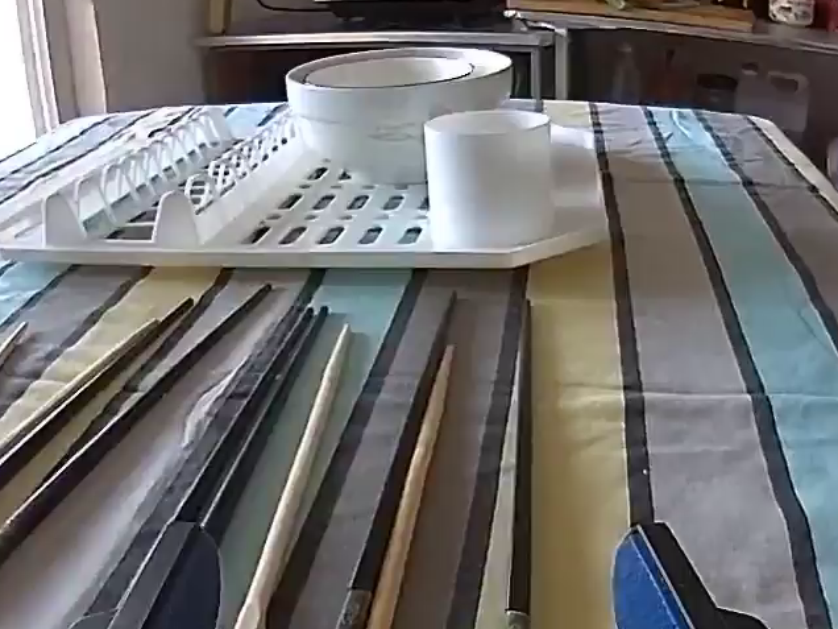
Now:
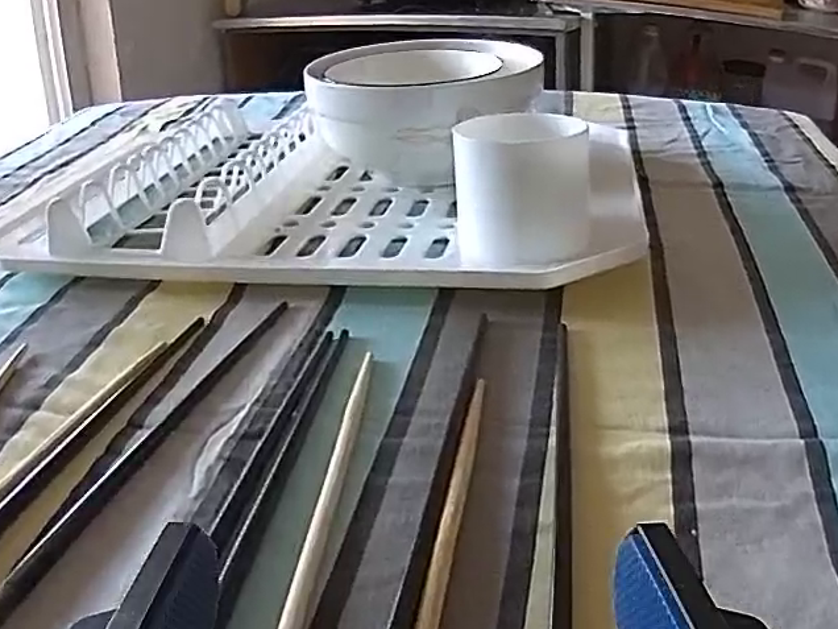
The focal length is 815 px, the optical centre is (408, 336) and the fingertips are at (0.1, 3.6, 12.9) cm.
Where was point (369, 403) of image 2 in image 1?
[346, 368]
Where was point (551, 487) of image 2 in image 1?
[513, 435]
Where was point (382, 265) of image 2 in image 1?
[359, 250]
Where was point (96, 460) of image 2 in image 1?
[94, 420]
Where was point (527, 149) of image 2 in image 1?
[493, 140]
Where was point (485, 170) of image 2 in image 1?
[454, 160]
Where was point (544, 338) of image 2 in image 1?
[509, 310]
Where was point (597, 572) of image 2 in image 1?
[556, 508]
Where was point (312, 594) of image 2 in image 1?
[293, 526]
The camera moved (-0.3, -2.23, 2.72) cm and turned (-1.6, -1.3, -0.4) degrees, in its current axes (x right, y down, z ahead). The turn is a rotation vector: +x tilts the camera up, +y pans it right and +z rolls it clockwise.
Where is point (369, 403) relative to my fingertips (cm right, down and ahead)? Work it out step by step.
Match in image 1: (346, 368)
Lens distortion: small
With the camera's turn undone = (346, 368) rotated by (1.6, 1.3, 0.4) degrees = (364, 345)
Parallax in y = 345 - 403 = -58 px
Pixels from centre = 345 - 336 = 9 px
Depth = (focal length × move down - pixels from centre × move ahead) / parallax = (815 × (-2.23) - 9 × 2.72) / (-58) = (-1817.45 - 24.48) / (-58) = -1841.93 / (-58) = 31.8 cm
Right of the camera = (x - centre x) × depth / focal length = (369 - 408) × 31.8 / 815 = -1.5 cm
Down from the camera = (y - centre y) × depth / focal length = (403 - 336) × 31.8 / 815 = 2.6 cm
From the fingertips = (right, down, depth) - fingertips = (-1.5, 2.6, 31.8) - (0.1, 3.6, 12.9) = (-1.6, -1.0, 18.9) cm
Between the fingers? no
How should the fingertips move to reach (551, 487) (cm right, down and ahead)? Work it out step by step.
Match in image 1: (513, 435)
Lens distortion: small
With the camera's turn undone = (513, 435) rotated by (1.6, 1.3, 0.4) degrees = (531, 413)
Parallax in y = 413 - 487 = -74 px
Pixels from centre = 413 - 336 = 77 px
Depth = (focal length × move down - pixels from centre × move ahead) / parallax = (815 × (-2.23) - 77 × 2.72) / (-74) = (-1817.45 - 209.44) / (-74) = -2026.89 / (-74) = 27.4 cm
Right of the camera ≈ 4.9 cm
Down from the camera ≈ 5.2 cm
From the fingertips = (right, down, depth) - fingertips = (4.9, 5.2, 27.4) - (0.1, 3.6, 12.9) = (4.8, 1.6, 14.5) cm
Between the fingers? no
